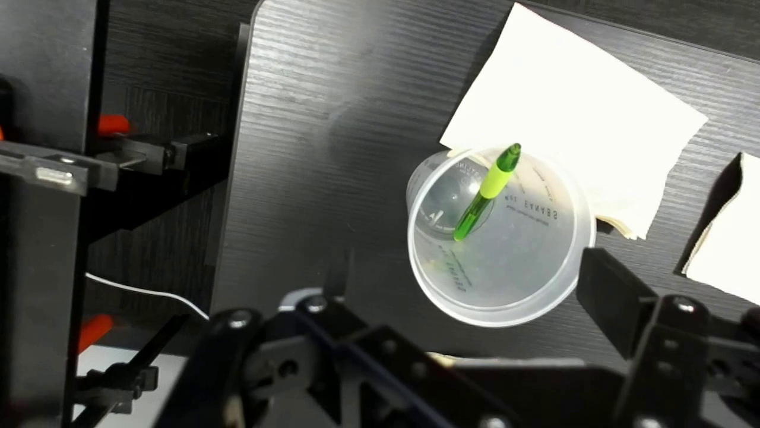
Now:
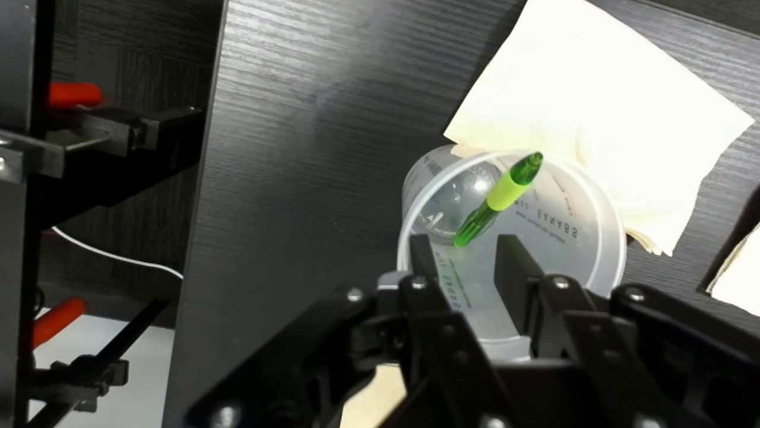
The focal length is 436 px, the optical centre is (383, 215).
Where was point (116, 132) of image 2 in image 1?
[153, 153]
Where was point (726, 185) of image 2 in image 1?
[690, 176]
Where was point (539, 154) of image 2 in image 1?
[518, 144]
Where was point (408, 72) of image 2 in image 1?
[407, 90]
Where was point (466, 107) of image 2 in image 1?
[458, 119]
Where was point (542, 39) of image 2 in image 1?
[520, 57]
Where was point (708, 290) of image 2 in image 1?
[683, 271]
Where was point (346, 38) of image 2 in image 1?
[352, 63]
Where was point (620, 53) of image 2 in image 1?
[587, 66]
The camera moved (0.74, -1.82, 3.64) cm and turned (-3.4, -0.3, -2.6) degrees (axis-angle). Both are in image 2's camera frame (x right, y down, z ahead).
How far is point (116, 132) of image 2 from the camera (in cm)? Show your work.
Same point in image 1: (153, 153)
Lens distortion: small
With the camera's turn undone = (153, 153) rotated by (3.4, 0.3, 2.6) degrees = (157, 116)
Disparity in x = 157 − 116 = 41 px
Pixels from centre = 157 − 383 = -226 px
Depth = (focal length × move right − pixels from centre × move ahead) / disparity = (436 × 0.74 − (-226) × 3.64) / 41 = (322.64 − (-822.64)) / 41 = 1145.28 / 41 = 27.9 cm
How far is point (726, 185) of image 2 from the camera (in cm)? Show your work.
Same point in image 1: (690, 176)
Lens distortion: small
With the camera's turn undone = (690, 176) rotated by (3.4, 0.3, 2.6) degrees = (697, 164)
Disparity in x = 697 − 726 = -29 px
Pixels from centre = 697 − 383 = 314 px
Depth = (focal length × move right − pixels from centre × move ahead) / disparity = (436 × 0.74 − 314 × 3.64) / (-29) = (322.64 − 1142.96) / (-29) = -820.32 / (-29) = 28.3 cm
